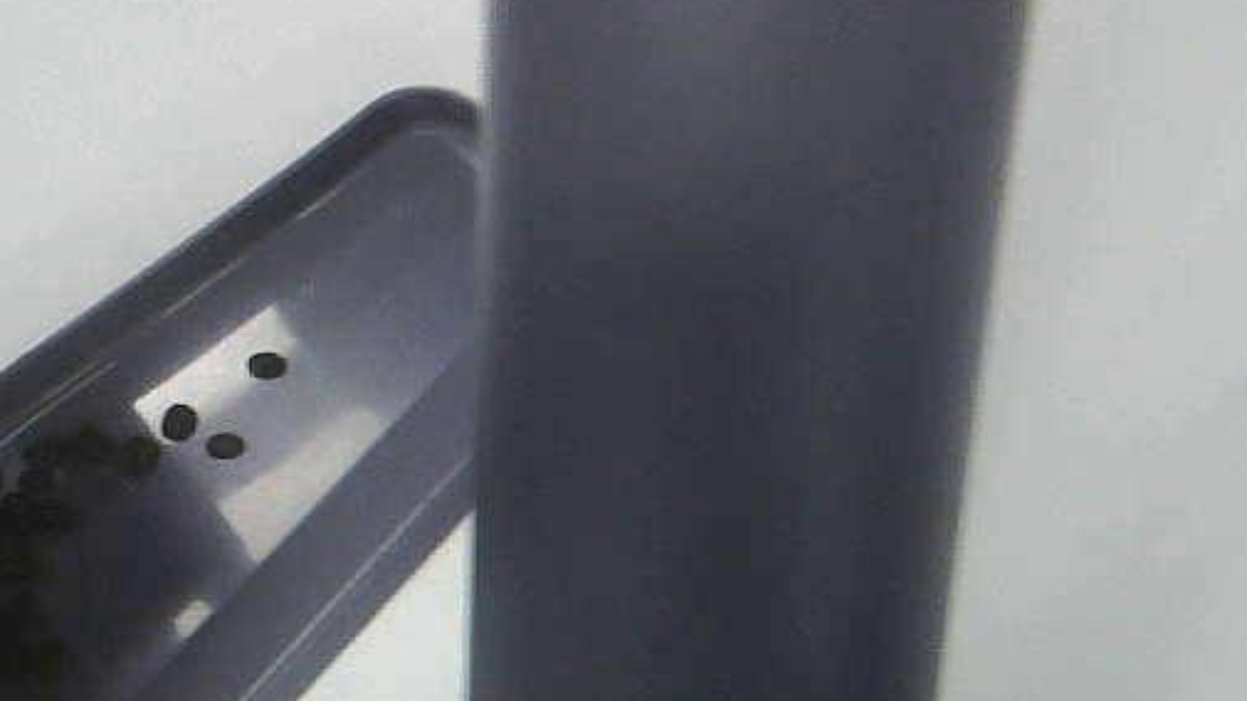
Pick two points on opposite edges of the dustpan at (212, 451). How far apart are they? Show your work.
Physical size ≈ 11.3 cm
Edges: (71, 323), (382, 605)
Size in pixels = sqrt((382 - 71)^2 + (605 - 323)^2) = 420 px
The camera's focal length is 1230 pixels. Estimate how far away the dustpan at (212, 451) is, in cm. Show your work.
Depth = focal length * physical size / size in pixels = 1230 * 11.3 / 420 = 33.1 cm
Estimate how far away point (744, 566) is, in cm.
7.3
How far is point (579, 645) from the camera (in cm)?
7.6
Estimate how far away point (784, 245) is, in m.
0.068
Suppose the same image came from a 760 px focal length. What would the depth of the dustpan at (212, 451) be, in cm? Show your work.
Depth = focal length * physical size / size in pixels = 760 * 11.3 / 420 = 20.4 cm
